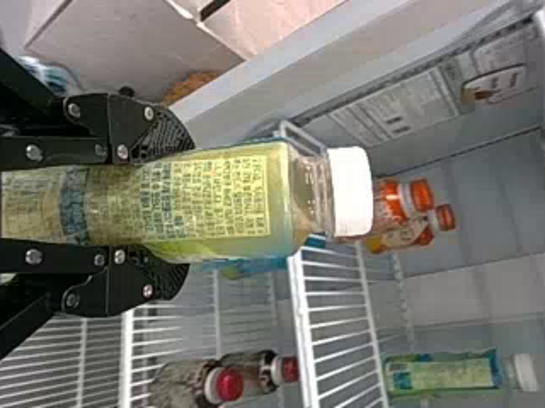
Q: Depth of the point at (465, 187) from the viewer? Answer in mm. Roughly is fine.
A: 611
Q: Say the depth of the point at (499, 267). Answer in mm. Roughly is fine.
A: 549
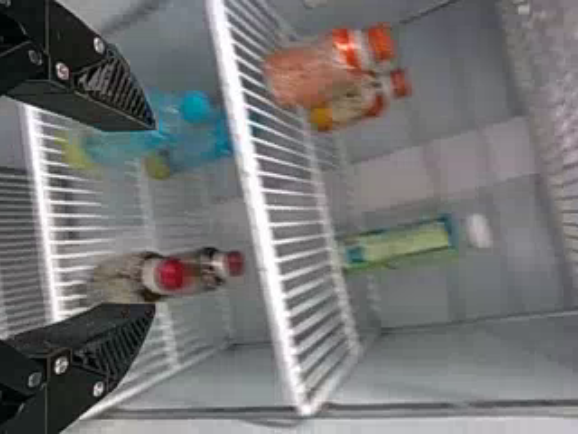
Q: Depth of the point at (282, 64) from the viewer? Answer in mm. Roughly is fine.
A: 408
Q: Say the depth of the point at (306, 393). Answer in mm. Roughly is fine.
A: 372
